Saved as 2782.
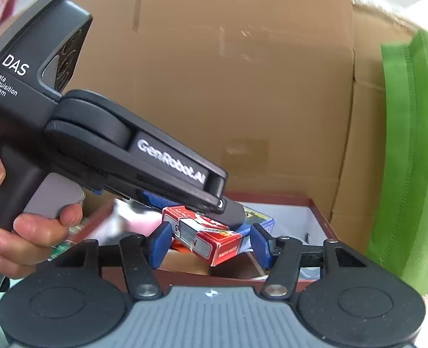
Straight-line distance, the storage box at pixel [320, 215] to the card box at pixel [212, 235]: 19.3 cm.
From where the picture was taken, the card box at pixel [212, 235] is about 13.1 cm away.
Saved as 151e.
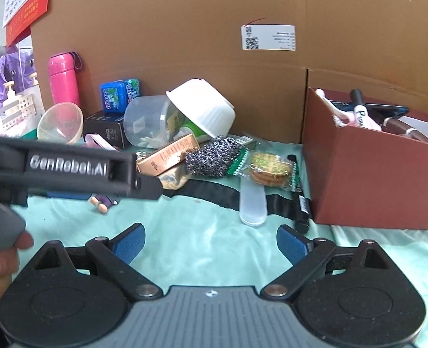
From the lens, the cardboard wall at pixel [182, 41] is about 31.2 cm away.
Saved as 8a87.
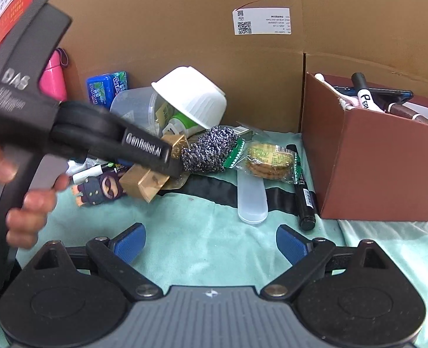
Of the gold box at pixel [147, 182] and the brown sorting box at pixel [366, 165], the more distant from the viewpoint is the gold box.
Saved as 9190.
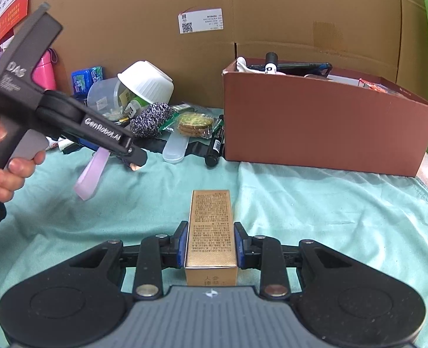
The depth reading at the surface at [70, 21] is 33.9 cm.
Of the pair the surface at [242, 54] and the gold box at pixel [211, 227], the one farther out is the surface at [242, 54].
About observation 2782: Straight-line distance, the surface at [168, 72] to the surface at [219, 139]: 12.1 cm.
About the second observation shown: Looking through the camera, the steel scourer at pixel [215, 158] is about 25.4 cm away.
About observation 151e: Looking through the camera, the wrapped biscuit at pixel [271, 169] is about 24.4 cm away.
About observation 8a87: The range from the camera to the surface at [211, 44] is 28.6 cm.
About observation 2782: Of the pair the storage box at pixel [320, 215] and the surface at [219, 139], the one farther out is the surface at [219, 139].
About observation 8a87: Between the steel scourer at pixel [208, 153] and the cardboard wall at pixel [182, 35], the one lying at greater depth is the cardboard wall.
